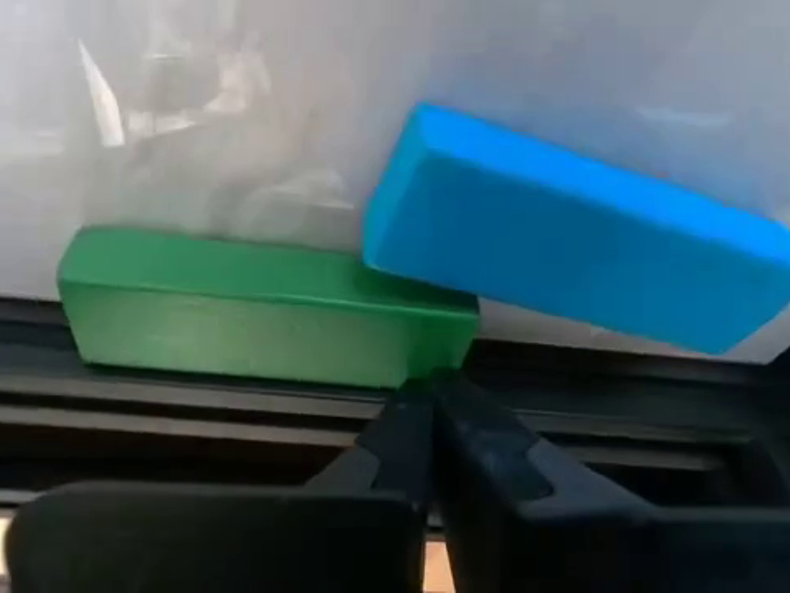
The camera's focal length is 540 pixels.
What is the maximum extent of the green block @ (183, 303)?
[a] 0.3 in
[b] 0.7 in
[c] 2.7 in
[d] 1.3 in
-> c
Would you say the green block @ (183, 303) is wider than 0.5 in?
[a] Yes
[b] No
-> a
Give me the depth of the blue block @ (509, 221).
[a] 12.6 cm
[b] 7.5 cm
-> b
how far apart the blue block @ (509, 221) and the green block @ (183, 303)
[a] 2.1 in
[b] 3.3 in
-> a
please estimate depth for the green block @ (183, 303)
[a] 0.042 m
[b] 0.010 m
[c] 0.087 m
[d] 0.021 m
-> c
